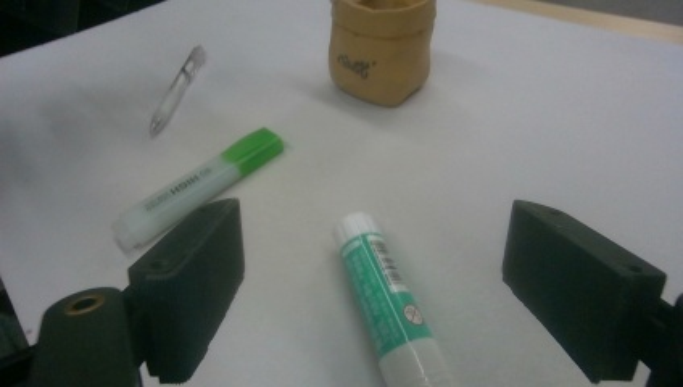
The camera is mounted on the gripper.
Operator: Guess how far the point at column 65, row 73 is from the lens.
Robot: In camera coordinates, the point at column 65, row 73 has a depth of 14.8 inches.
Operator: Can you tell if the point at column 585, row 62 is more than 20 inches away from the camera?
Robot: no
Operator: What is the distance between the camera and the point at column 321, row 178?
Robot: In this image, the depth of the point at column 321, row 178 is roughly 9.4 inches.
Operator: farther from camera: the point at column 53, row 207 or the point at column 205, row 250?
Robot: Ranking the point at column 53, row 207 and the point at column 205, row 250 by depth, the farther comes out as the point at column 53, row 207.
